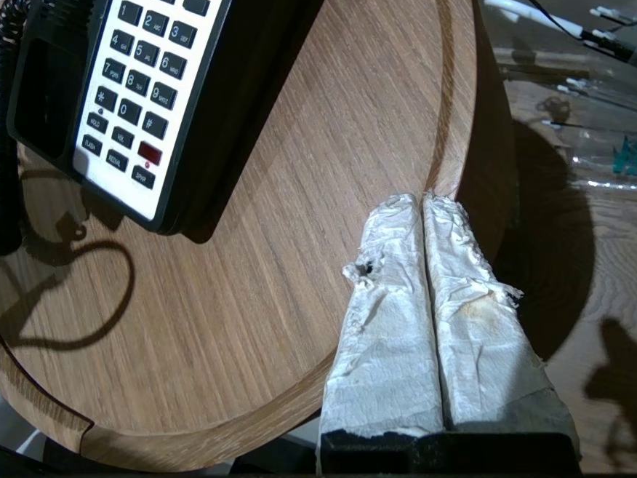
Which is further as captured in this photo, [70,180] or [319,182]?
[70,180]

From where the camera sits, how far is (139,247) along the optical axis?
29.3 centimetres

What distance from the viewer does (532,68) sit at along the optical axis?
0.717 m

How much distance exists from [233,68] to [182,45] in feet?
0.083

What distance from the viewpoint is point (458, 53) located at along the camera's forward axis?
0.641 ft

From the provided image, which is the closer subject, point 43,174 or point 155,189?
point 155,189

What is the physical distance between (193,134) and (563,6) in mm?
508

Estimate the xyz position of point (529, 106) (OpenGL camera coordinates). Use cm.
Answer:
(35.0, 22.0, -73.6)

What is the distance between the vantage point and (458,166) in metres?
0.192

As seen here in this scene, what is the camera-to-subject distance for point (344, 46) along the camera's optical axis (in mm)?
228

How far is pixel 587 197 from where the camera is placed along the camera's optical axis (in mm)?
688

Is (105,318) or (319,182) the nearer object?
(319,182)

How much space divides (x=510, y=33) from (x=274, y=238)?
56.9cm

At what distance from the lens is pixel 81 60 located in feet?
0.891

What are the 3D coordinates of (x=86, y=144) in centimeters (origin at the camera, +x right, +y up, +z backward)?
(-12.4, 5.1, -26.9)

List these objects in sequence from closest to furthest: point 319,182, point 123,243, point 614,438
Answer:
point 319,182
point 123,243
point 614,438

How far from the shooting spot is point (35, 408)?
0.318 meters

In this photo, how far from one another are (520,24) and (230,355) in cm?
57.1

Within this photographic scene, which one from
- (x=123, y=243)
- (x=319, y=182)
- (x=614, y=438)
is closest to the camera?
(x=319, y=182)

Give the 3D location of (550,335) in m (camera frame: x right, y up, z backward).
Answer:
(0.379, -0.159, -0.719)

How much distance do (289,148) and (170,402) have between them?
0.507 ft

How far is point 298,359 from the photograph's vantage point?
0.229 m

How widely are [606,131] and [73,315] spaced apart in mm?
640
